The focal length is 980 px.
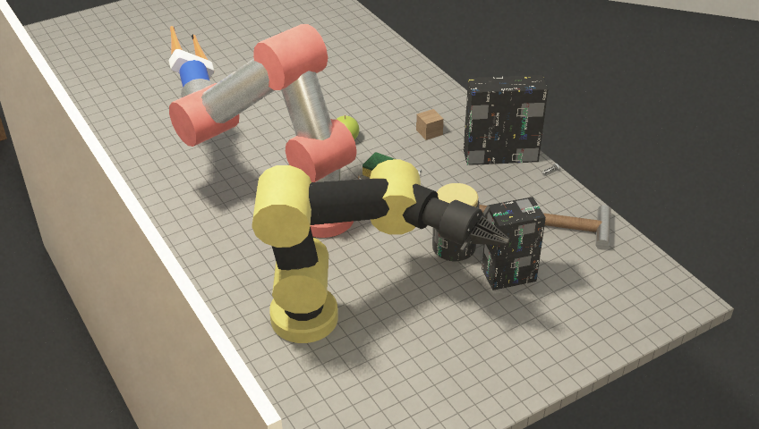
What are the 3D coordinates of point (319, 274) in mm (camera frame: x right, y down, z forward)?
(-103, 105, 1700)

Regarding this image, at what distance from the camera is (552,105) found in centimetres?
369.3

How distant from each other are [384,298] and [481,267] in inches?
8.12

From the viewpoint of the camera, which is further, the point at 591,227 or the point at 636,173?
the point at 636,173

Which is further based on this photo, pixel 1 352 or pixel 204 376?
pixel 1 352

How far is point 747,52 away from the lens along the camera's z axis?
13.055 ft

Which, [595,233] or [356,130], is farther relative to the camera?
[356,130]

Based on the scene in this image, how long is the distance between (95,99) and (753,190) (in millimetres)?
2166

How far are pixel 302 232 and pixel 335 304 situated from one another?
23.7 centimetres

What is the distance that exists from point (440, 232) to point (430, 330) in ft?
0.64

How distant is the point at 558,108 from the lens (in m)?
3.67

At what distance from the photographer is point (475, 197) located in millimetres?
1873

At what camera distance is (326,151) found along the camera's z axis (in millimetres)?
1876

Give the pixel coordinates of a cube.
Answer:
[430, 124]

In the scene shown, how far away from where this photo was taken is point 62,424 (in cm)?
256.7

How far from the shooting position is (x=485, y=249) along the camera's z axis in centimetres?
187.5

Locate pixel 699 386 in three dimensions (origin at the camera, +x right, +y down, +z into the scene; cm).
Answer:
(86.9, 46.8, 266.2)

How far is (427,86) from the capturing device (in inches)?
95.21
